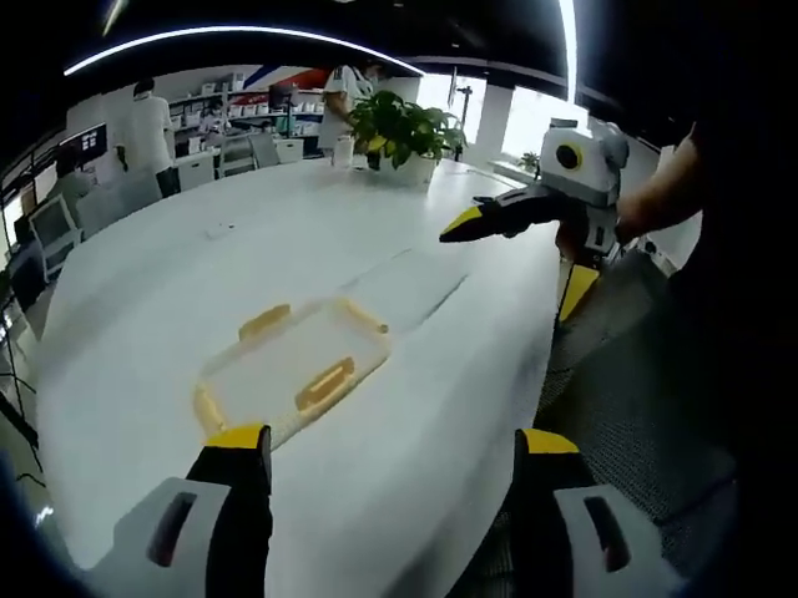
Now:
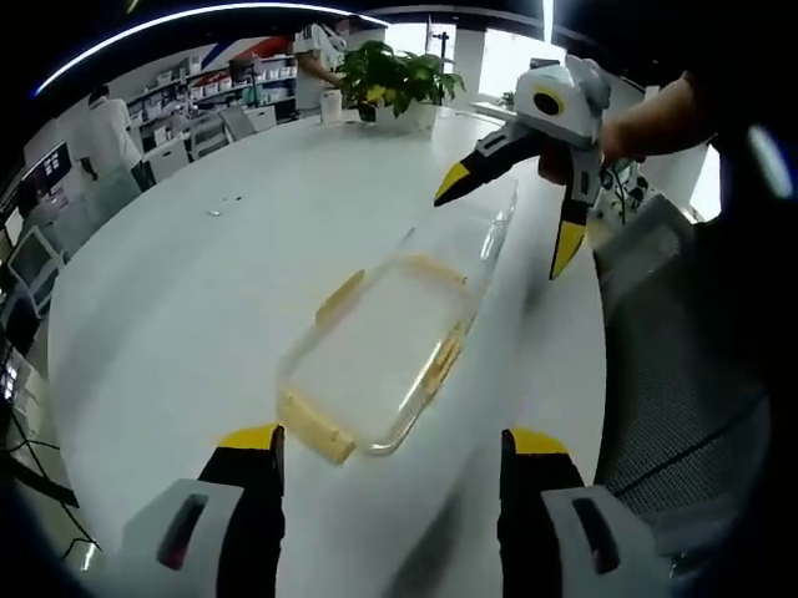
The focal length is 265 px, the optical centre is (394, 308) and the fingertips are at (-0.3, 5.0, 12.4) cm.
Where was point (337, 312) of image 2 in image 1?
[261, 335]
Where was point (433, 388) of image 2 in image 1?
[311, 412]
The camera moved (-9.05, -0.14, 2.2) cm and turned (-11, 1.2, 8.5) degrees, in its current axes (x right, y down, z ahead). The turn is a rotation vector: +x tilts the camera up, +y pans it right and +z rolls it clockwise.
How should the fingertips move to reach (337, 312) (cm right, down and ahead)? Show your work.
Same point in image 1: (261, 335)
Lens distortion: too large to triangulate
Depth by eye ≈ 23.5 cm
Right of the camera ≈ -5.2 cm
Down from the camera ≈ 0.3 cm
Offset = (right, down, depth) - fingertips = (-5.2, 0.3, 23.5) - (-0.3, 5.0, 12.4) = (-4.9, -4.7, 11.1) cm
If I closed now, would that point be between the fingertips? no
